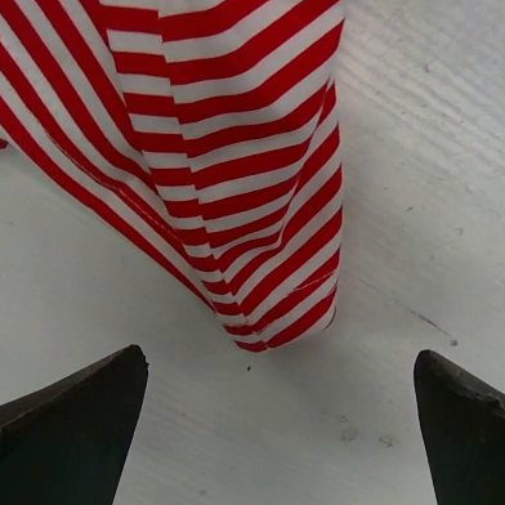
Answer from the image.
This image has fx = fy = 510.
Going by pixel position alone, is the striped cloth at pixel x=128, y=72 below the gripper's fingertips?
No.

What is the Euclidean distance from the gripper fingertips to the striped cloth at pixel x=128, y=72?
The striped cloth at pixel x=128, y=72 is 3.4 inches away.

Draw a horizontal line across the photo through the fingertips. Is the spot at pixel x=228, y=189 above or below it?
The spot at pixel x=228, y=189 appears above the fingertips in the photo.

